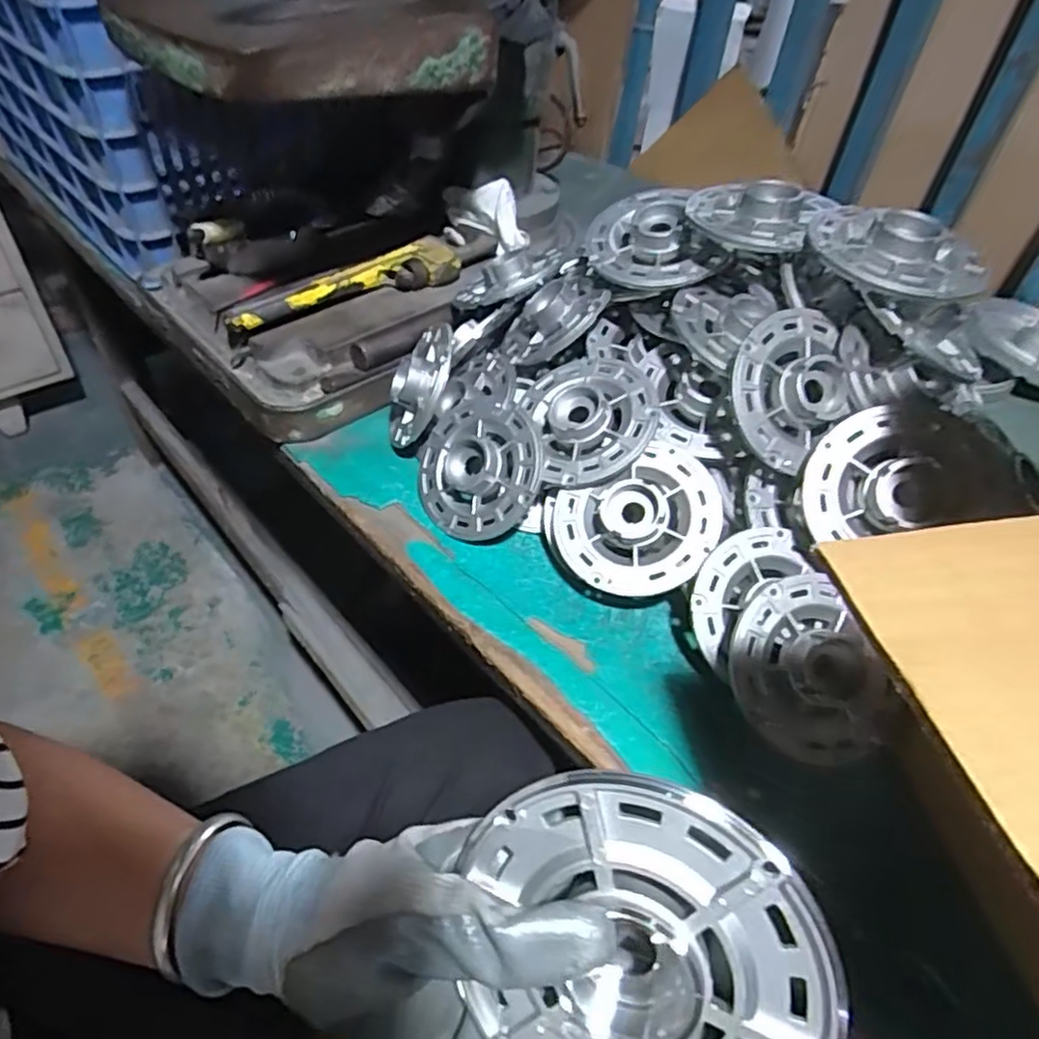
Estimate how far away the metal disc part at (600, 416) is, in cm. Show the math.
Opposite edges: (525, 408), (659, 408)
True size across the view ≈ 10.1 cm
Apparent size = 659 - 525 = 134 px
Focal length ≈ 690 px
Distance from the camera = focal length · true size / apparent size = 690 · 10.1 / 134 = 52.0 cm
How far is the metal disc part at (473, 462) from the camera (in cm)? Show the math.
Opposite edges: (480, 400), (480, 543)
True size across the view ≈ 11.0 cm
Apparent size = 543 - 400 = 143 px
Distance from the camera = focal length · true size / apparent size = 690 · 11.0 / 143 = 53.1 cm
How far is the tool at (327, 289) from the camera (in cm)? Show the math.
Opposite edges: (230, 332), (455, 252)
True size across the view ≈ 22.8 cm
Apparent size = √((455 - 230)² + (332 - 252)²) = 239 px
Distance from the camera = focal length · true size / apparent size = 690 · 22.8 / 239 = 65.8 cm
